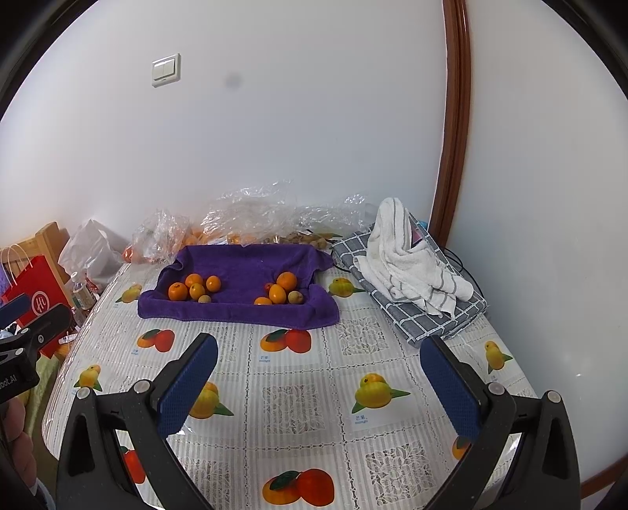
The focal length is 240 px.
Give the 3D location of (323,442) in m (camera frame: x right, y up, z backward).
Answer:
(0.005, -0.219, -0.242)

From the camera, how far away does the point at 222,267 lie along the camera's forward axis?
1.757 feet

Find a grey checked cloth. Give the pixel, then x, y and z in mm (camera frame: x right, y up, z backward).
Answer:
(400, 314), at (141, -83, -397)

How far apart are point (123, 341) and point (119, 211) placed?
0.503m

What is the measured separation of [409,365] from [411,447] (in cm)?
13.8

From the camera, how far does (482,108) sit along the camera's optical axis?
0.420 meters

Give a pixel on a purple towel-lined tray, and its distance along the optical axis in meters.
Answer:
(236, 312), 0.397 meters

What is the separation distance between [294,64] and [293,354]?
25.37 inches

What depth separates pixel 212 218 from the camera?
1.887 feet

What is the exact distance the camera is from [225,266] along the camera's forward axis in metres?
0.539

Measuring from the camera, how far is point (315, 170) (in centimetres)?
60.7

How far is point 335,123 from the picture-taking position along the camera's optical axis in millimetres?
541

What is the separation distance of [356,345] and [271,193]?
406 millimetres

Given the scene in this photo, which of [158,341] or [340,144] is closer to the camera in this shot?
[158,341]

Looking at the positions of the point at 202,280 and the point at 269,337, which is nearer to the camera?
the point at 269,337

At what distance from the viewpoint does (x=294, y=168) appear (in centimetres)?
59.7

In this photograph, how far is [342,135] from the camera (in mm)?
560

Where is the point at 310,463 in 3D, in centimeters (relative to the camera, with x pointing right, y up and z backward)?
(-1.0, -23.5, -21.8)

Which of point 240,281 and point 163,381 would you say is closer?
point 163,381
